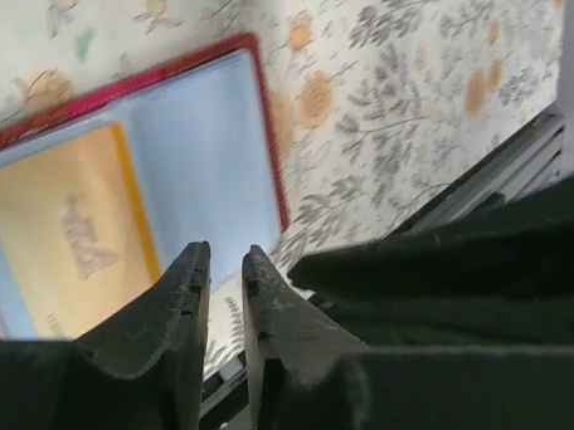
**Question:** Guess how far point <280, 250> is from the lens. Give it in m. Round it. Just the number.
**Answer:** 0.30

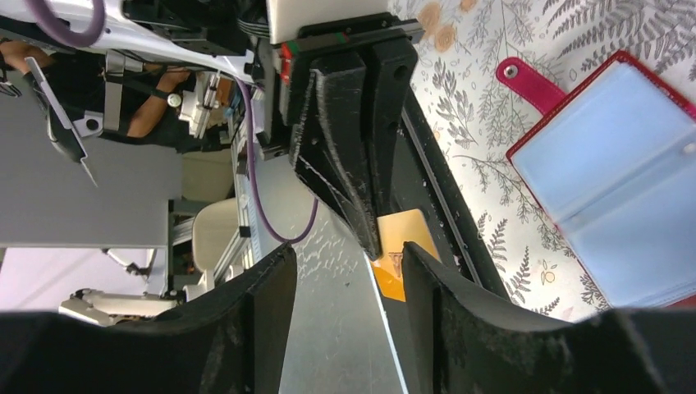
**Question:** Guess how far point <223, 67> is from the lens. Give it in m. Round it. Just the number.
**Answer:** 0.41

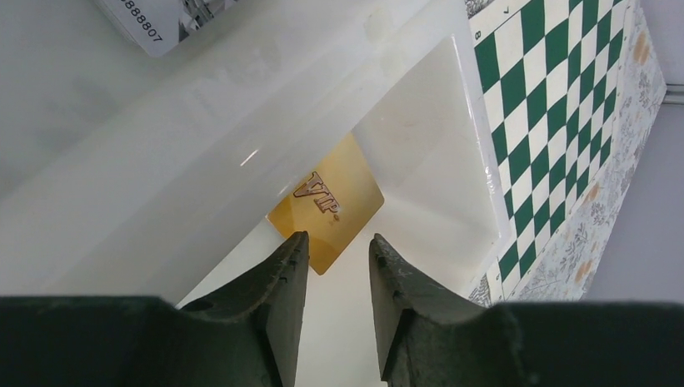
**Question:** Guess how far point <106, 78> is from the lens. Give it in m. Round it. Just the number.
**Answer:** 0.12

